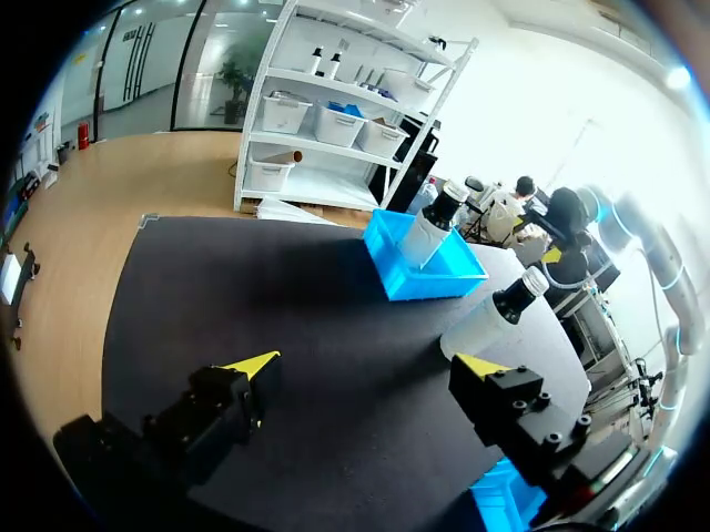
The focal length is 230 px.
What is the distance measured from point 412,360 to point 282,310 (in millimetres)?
201

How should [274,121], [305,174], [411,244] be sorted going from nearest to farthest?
[411,244]
[274,121]
[305,174]

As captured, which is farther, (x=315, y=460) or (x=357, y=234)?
(x=357, y=234)

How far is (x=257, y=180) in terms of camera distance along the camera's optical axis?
52.99 inches

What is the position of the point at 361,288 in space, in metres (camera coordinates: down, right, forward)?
(0.030, -0.007, 0.385)

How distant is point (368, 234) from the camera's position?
449 millimetres

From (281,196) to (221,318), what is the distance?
1.42 metres

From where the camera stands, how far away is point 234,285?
0.953 feet

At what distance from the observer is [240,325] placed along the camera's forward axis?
0.26 metres

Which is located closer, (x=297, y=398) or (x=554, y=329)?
(x=297, y=398)

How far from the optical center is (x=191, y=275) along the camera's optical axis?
26.5cm

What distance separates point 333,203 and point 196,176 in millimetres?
1278

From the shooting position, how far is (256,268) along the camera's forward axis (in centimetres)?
32.5

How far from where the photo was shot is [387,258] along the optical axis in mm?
390

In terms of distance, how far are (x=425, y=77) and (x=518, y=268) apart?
1.70 metres

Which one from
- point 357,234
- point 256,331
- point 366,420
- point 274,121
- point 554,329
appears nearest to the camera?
point 366,420

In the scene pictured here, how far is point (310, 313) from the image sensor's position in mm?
315

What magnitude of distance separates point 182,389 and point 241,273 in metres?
0.19

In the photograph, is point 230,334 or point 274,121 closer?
point 230,334

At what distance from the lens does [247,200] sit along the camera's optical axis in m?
1.53

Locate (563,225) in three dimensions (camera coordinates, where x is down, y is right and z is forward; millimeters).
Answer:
(-91, 399, 340)

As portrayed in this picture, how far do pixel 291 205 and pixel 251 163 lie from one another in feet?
1.35

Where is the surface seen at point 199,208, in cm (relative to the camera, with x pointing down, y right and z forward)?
(-44.3, -119.6, 132.7)
